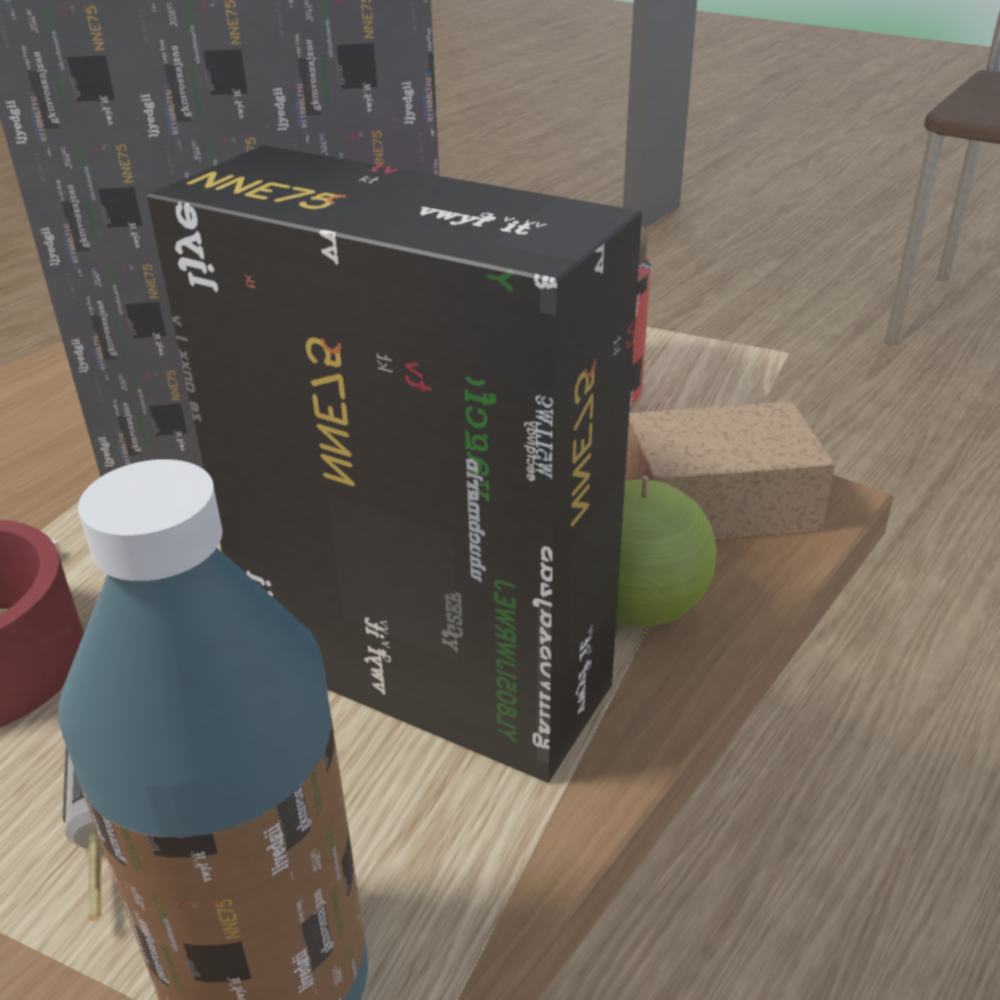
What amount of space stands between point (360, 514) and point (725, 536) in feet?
0.752

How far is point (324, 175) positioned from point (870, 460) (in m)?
1.644

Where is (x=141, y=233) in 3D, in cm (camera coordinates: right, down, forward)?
(-16.2, -12.0, 48.3)

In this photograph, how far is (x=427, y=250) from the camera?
0.319m

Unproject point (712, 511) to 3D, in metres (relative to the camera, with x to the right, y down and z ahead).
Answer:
(0.107, 0.006, 0.540)

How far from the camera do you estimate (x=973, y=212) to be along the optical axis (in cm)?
281.3

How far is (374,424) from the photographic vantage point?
36.7cm

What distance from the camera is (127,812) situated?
10.32 inches

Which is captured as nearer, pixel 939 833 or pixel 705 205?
pixel 939 833

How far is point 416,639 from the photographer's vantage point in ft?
1.370

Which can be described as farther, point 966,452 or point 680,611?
point 966,452

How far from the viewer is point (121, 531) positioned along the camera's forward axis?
0.771 ft

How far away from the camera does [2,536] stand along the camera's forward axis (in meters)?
0.490

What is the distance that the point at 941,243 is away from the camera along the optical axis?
264.6cm

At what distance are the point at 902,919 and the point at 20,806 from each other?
39.48 inches

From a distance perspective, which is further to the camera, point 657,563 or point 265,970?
point 657,563

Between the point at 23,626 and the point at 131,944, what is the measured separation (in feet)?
0.467
